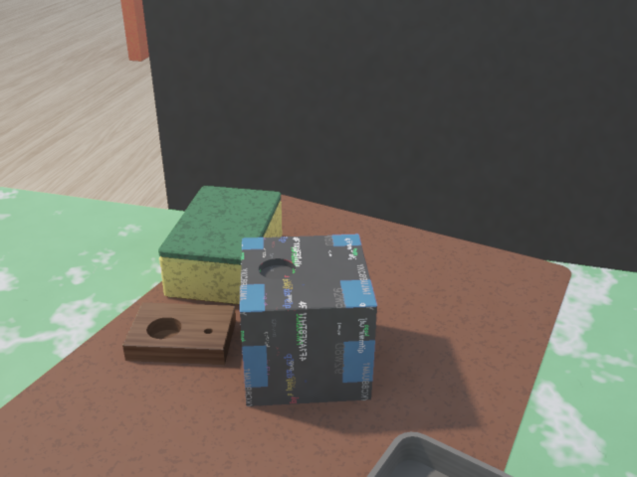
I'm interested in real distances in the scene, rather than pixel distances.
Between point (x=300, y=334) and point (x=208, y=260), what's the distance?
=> 113mm
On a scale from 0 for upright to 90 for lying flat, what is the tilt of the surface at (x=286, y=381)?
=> 0 degrees
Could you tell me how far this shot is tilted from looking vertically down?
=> 59 degrees
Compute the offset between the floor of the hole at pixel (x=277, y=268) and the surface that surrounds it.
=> 5mm
